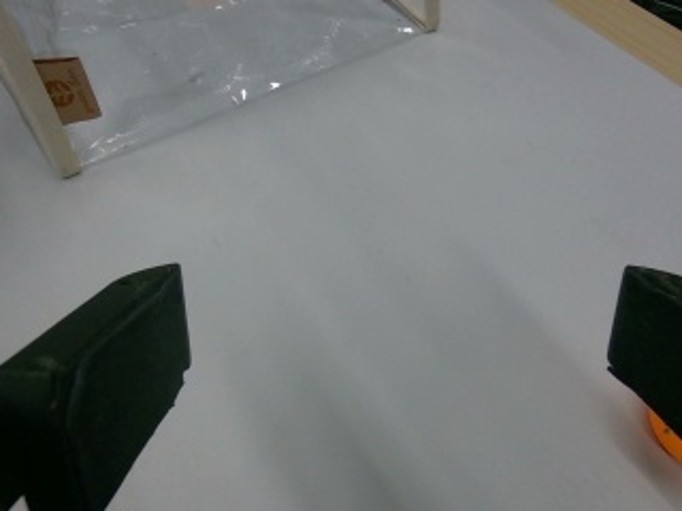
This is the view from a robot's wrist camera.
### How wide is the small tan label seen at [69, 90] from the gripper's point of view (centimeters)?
1.9 centimeters

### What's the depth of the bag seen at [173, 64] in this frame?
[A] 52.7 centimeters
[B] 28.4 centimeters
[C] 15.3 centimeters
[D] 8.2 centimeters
B

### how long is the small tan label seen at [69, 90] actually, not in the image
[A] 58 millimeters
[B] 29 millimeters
B

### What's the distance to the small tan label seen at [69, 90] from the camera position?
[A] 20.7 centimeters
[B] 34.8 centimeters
A

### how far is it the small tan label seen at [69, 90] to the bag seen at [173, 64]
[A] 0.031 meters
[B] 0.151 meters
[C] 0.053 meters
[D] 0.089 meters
D

